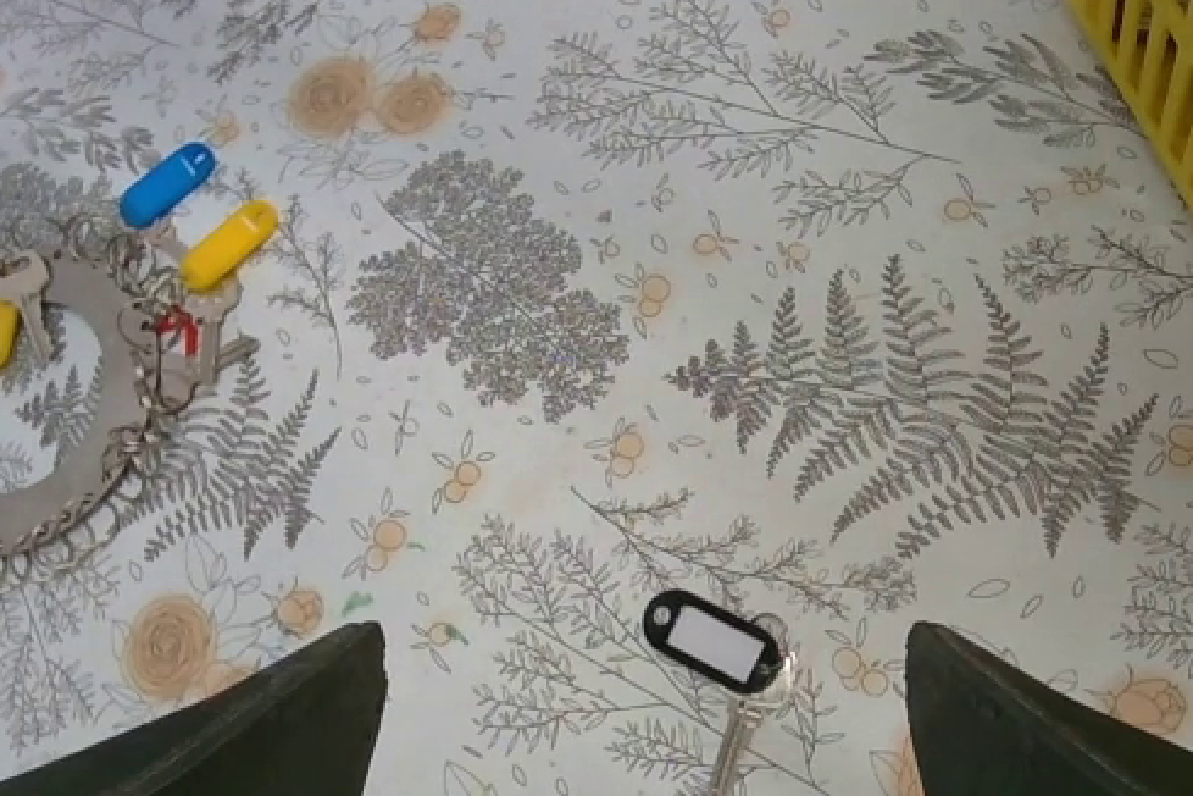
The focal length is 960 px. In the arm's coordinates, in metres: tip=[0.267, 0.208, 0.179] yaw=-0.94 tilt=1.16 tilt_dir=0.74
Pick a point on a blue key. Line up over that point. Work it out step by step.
Blue key: pixel (186, 169)
Going straight down, the gripper lands at: (773, 720)
Offset right in the picture ~ -0.242 m
Offset up in the picture ~ 0.234 m
Picture right, in the arm's axes = (cos(yaw), sin(yaw)) = (cos(-0.94), sin(-0.94)) = (0.590, -0.808)
Picture up, in the arm's axes = (-sin(yaw), cos(yaw)) = (0.808, 0.590)
Move = offset right * picture right + offset up * picture up = -0.242 * (0.590, -0.808) + 0.234 * (0.808, 0.590) = (0.046, 0.334) m
New position = tip + move = (0.267, 0.208) + (0.046, 0.334) = (0.313, 0.542) m
Distance to move = sqrt(0.046**2 + 0.334**2) = 0.337 m
Already lined up (within 0.02 m)? 0.337 >= 0.02, so no
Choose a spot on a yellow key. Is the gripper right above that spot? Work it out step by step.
Yellow key: pixel (250, 225)
Going straight down, the gripper lands at: (773, 720)
Offset right in the picture ~ -0.207 m
Offset up in the picture ~ 0.202 m
Picture right, in the arm's axes = (cos(yaw), sin(yaw)) = (cos(-0.94), sin(-0.94)) = (0.590, -0.808)
Picture up, in the arm's axes = (-sin(yaw), cos(yaw)) = (0.808, 0.590)
Move = offset right * picture right + offset up * picture up = -0.207 * (0.590, -0.808) + 0.202 * (0.808, 0.590) = (0.041, 0.286) m
New position = tip + move = (0.267, 0.208) + (0.041, 0.286) = (0.308, 0.494) m
Distance to move = sqrt(0.041**2 + 0.286**2) = 0.289 m
Lined up (within 0.02 m)? 0.289 >= 0.02, so no
